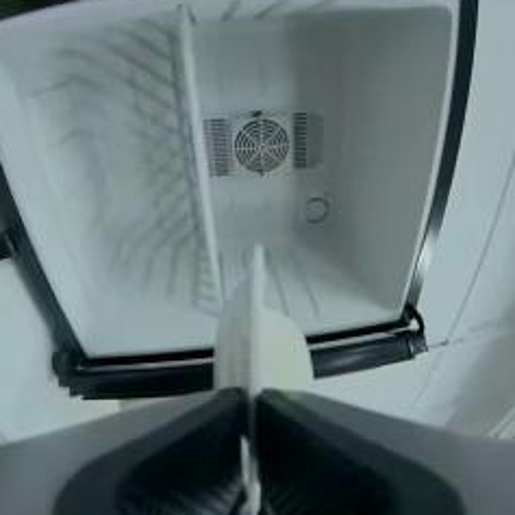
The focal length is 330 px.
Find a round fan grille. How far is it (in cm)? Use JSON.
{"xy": [261, 142], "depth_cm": 46.8}
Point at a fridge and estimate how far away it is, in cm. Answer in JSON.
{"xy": [124, 155], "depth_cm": 45.7}
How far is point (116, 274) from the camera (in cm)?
47.9
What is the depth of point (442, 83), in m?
0.27
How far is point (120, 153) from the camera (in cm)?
45.4
